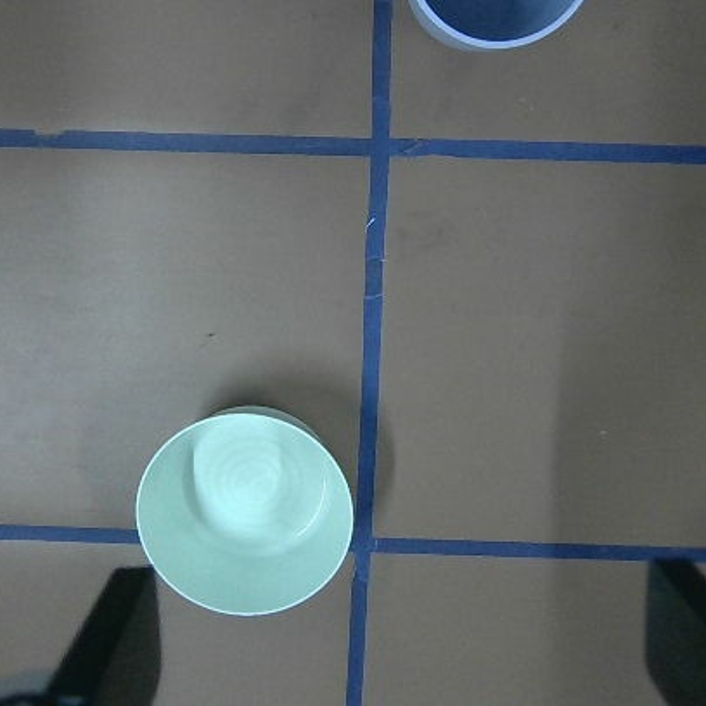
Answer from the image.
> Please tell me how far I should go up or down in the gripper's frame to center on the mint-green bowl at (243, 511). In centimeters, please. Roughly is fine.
Down: 11 centimetres.
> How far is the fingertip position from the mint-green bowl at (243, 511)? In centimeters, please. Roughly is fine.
34 centimetres.
